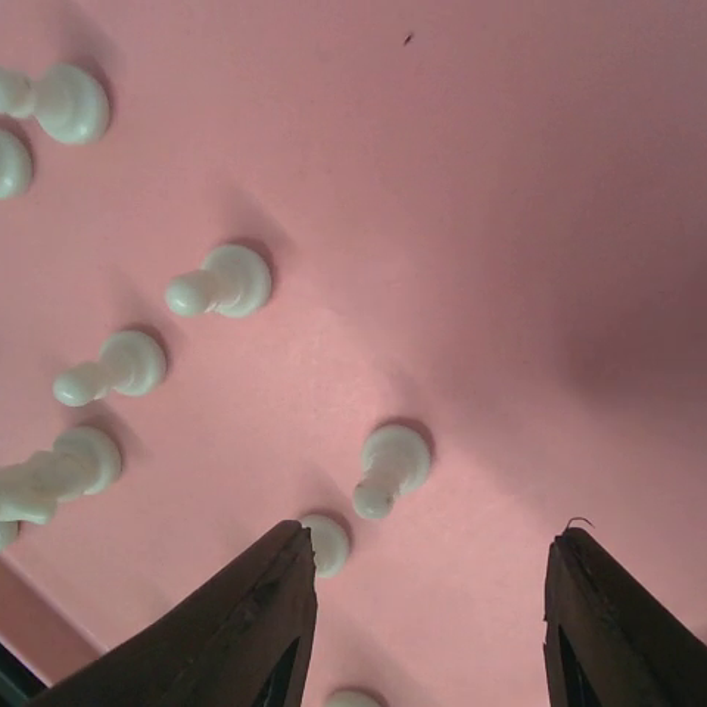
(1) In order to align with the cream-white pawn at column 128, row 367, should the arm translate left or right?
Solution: left
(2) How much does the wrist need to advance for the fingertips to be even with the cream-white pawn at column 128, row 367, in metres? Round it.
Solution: 0.04 m
